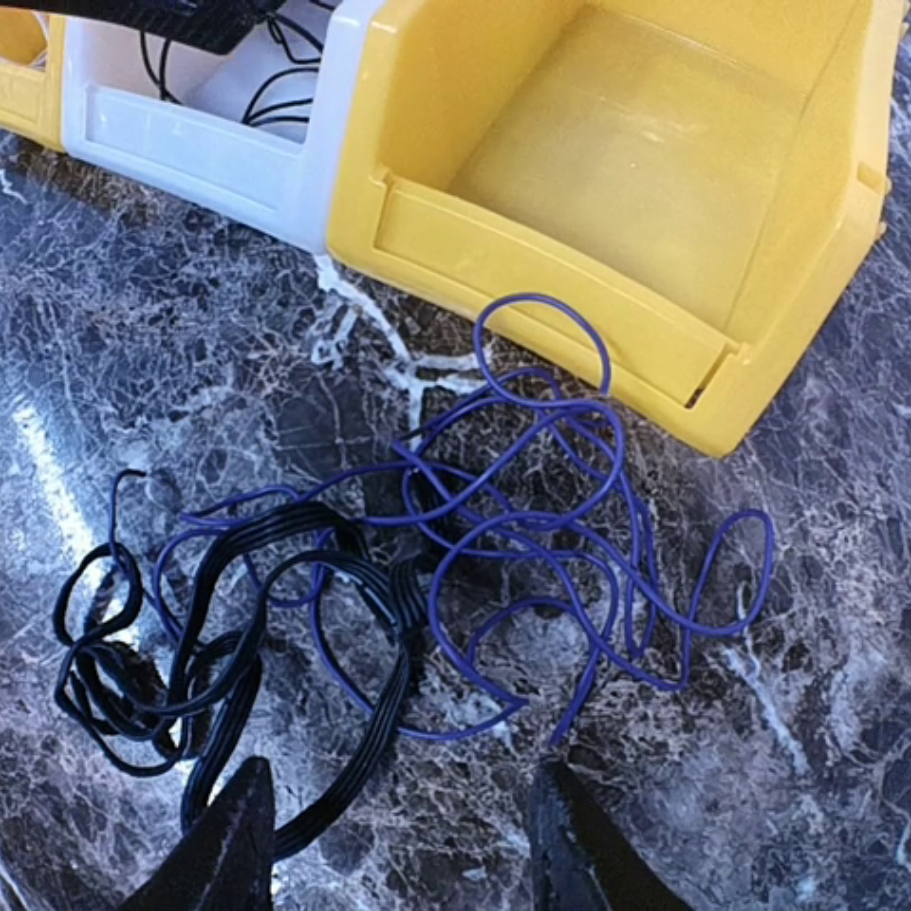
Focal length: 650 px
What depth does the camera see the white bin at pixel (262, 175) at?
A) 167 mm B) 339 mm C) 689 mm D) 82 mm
A) 167 mm
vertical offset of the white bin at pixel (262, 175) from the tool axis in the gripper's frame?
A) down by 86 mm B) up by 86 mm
B) up by 86 mm
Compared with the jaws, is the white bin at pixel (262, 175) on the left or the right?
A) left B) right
A) left
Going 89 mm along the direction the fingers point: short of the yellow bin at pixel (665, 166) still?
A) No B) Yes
B) Yes
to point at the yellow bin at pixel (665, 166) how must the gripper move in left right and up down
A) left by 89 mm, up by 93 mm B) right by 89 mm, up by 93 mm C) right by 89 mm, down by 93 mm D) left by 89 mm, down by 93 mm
B) right by 89 mm, up by 93 mm
